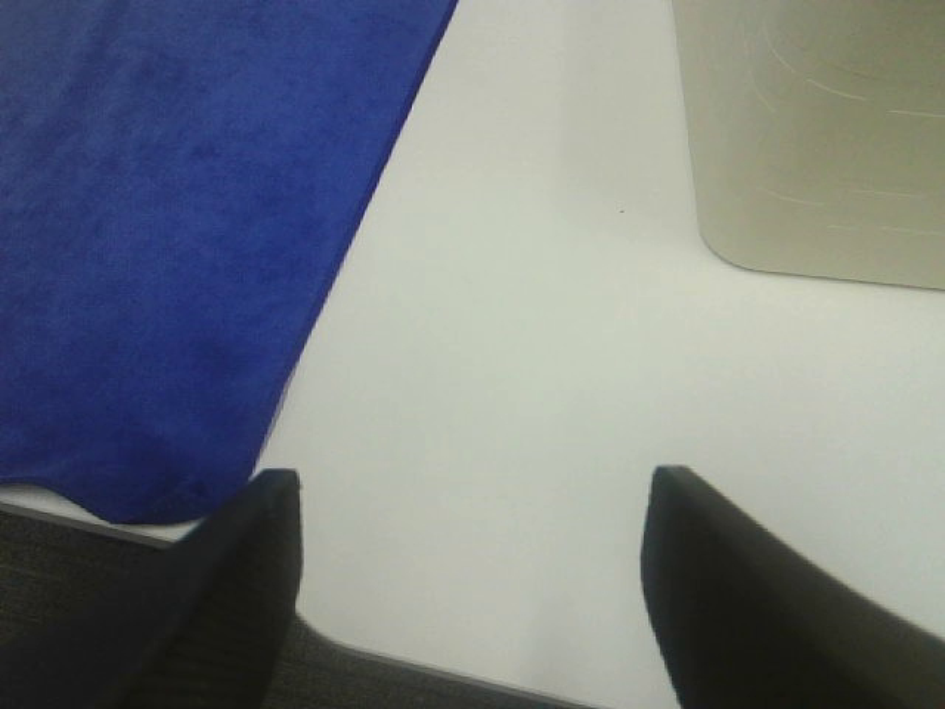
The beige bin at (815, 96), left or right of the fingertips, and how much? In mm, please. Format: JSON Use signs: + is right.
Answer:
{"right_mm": 146}
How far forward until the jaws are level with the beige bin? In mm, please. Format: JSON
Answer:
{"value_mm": 218}
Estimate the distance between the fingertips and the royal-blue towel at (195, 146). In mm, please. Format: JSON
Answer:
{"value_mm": 388}
